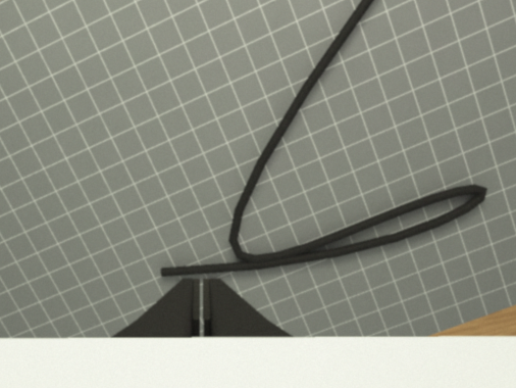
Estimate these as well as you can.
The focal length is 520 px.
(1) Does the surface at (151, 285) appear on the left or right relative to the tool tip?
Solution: left
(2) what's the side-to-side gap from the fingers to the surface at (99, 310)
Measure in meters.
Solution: left: 0.078
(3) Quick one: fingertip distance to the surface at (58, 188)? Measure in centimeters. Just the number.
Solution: 28.8
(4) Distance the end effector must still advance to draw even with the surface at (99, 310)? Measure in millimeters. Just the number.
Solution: 259
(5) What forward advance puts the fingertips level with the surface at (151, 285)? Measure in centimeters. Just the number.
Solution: 25.9
